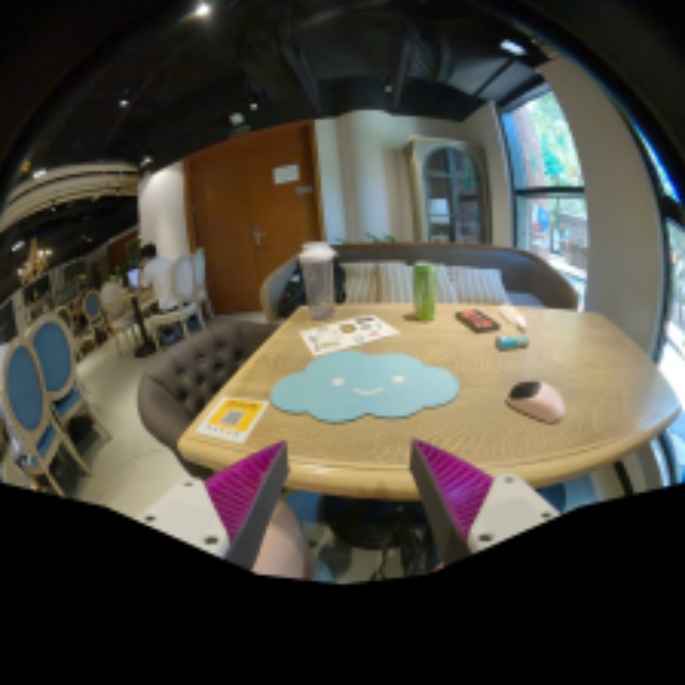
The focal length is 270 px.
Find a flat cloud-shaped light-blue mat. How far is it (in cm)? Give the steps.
Position in the image: (365, 386)
Edges: (273, 386), (457, 386)
Size in pixels = 457 - 273 = 184 px
True size: about 32.2 cm
Distance = focal length * true size / size in pixels = 270 * 32.2 / 184 = 47.2 cm
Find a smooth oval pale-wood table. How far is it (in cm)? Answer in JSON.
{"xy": [460, 429], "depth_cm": 33.0}
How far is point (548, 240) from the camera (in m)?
1.619
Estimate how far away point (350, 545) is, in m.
0.761
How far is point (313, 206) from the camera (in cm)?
295.4
